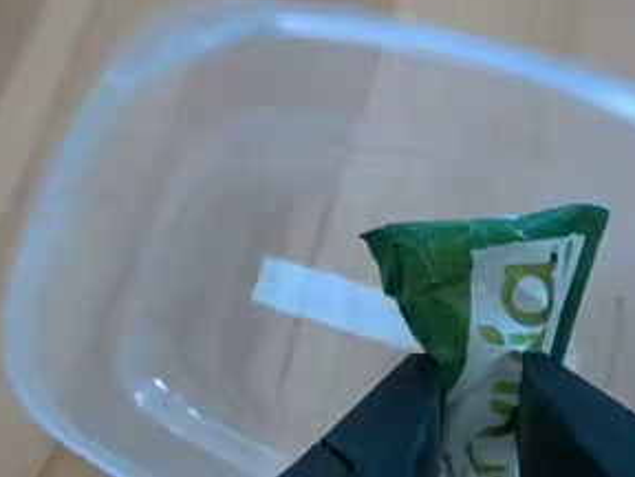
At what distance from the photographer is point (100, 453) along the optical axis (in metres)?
0.168

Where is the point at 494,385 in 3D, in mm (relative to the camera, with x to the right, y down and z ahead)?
(25, 21, 99)

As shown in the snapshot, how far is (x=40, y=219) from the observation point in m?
0.187

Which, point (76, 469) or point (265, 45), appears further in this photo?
point (265, 45)

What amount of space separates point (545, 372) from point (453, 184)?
0.089 m

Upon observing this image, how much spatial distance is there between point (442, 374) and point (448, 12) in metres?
0.121

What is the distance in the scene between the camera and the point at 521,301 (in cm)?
9.8

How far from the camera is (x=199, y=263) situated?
0.178m

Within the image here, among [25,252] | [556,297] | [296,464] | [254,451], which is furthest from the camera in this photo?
[25,252]

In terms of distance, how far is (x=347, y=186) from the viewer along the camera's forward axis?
0.180 m

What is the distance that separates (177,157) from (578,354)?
0.110 meters

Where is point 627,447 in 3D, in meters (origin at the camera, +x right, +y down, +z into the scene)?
(0.032, 0.021, 0.070)

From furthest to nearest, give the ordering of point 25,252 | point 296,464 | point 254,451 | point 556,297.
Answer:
point 25,252 → point 254,451 → point 556,297 → point 296,464

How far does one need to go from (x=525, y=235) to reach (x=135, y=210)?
114 mm

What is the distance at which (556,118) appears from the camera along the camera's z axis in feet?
0.585

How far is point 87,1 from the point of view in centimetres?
20.2

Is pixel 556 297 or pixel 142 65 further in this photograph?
pixel 142 65

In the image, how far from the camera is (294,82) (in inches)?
7.43

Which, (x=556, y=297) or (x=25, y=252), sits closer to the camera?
(x=556, y=297)

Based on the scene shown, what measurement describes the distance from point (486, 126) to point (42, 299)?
4.64 inches

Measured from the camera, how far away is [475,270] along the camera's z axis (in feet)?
0.323

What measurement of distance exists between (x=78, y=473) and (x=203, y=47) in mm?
111

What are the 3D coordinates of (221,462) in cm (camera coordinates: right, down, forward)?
(-2.2, 5.1, 16.5)
